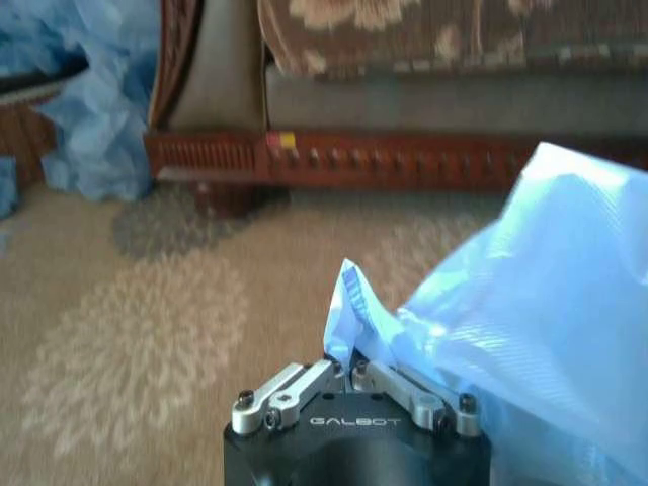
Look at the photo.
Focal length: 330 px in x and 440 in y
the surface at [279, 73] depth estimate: 597 mm
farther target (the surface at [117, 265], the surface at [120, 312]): the surface at [117, 265]
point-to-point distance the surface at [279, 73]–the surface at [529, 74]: 419 mm
